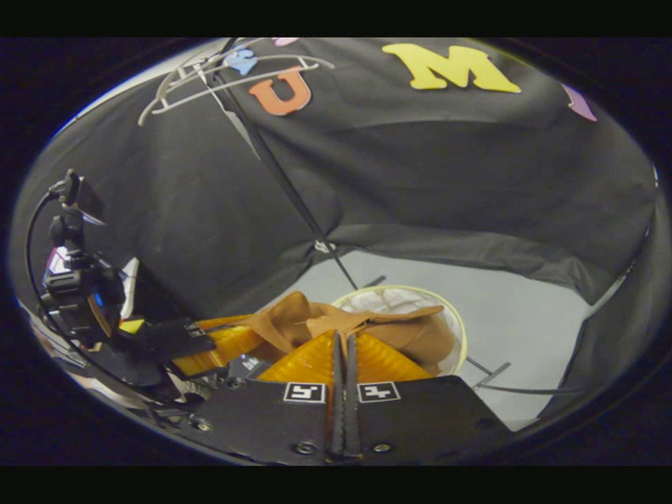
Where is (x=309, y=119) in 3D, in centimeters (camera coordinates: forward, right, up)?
(60.7, -9.8, 55.3)

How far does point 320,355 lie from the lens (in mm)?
107

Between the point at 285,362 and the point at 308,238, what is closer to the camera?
the point at 285,362

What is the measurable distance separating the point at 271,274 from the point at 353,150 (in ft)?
3.186

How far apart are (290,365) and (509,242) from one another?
97.9 centimetres

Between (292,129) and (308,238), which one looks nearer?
(292,129)

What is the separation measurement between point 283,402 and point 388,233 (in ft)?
3.360

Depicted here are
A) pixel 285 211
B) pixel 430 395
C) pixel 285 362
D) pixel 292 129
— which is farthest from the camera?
pixel 285 211

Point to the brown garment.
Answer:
(312, 324)

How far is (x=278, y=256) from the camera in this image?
4.032 ft

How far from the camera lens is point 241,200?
886 mm

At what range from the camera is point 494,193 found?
1.862 feet

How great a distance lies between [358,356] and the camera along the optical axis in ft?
0.342

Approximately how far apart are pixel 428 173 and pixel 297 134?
51.9 centimetres

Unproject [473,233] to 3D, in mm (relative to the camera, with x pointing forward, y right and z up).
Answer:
(792, 611, 109)

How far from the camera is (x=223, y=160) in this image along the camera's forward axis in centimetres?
70.5

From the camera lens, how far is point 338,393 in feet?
0.233

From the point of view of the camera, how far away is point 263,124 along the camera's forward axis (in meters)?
0.639
